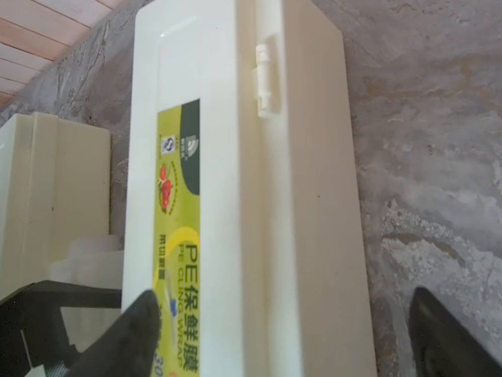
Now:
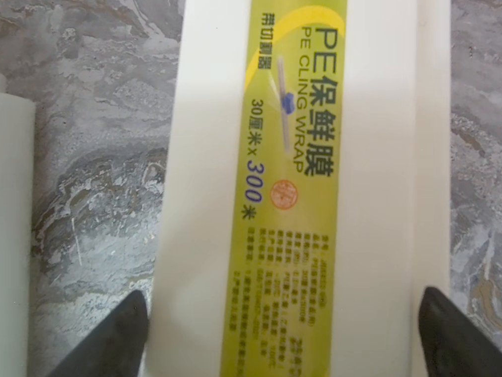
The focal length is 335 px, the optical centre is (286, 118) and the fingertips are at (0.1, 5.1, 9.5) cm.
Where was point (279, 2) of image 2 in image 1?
[167, 225]
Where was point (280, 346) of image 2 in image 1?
out of view
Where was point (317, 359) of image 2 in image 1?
out of view
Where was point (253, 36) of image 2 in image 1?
[155, 253]
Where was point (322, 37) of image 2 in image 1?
[189, 252]
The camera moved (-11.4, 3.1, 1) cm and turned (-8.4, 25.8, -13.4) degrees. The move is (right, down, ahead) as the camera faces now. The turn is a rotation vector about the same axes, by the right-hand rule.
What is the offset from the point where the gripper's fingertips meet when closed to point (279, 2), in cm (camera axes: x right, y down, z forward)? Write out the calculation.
Same point in image 1: (167, 225)
Lens distortion: small
With the camera's turn undone = (167, 225) rotated by (8.4, -25.8, 13.4) degrees = (-69, 139)
Disparity in x = -69 − 279 = -348 px
Pixels from centre = -69 − 286 = -355 px
Depth = (focal length × move right − pixels from centre × move ahead) / disparity = (335 × (-11.4) − (-355) × 1) / (-348) = (-3819 − (-355)) / (-348) = -3464 / (-348) = 10.0 cm
Right of the camera ≈ -0.2 cm
Down from the camera ≈ -3.2 cm
Offset = (right, down, depth) − fingertips = (-0.2, -3.2, 10.0) − (0.1, 5.1, 9.5) = (-0.3, -8.3, 0.5) cm
Between the fingers? no
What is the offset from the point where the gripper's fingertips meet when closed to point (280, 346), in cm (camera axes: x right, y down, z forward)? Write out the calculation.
Same point in image 1: out of view, so can't triangulate
Depth by eye ≈ 8.8 cm
Right of the camera ≈ -0.1 cm
Down from the camera ≈ 5.6 cm
Offset = (right, down, depth) − fingertips = (-0.1, 5.6, 8.8) − (0.1, 5.1, 9.5) = (-0.2, 0.5, -0.7) cm
Between the fingers? yes
